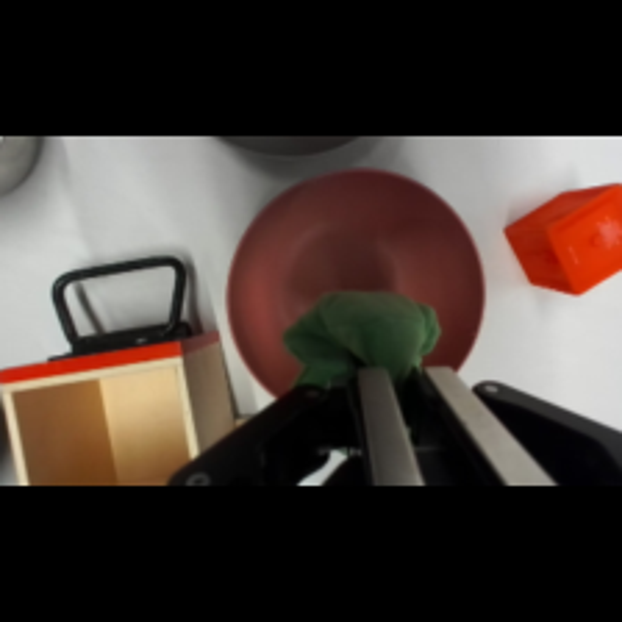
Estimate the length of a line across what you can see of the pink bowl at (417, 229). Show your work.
Actual span ≈ 16.9 cm
Edges: (228, 296), (477, 258)
Apparent span = √((477 − 228)² + (296 − 258)²) = 252 px
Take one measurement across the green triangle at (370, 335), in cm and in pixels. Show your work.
Actual span ≈ 6.5 cm
Edges: (287, 346), (436, 327)
Apparent span = √((436 − 287)² + (346 − 327)²) = 150 px
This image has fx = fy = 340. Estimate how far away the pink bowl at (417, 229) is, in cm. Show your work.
Depth = focal length × actual span / apparent span = 340 × 16.9 / 252 = 22.8 cm
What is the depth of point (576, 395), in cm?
31.3
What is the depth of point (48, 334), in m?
0.290
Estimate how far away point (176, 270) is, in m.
0.255
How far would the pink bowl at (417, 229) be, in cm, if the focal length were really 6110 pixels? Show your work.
Depth = focal length × actual span / apparent span = 6110 × 16.9 / 252 = 409.8 cm
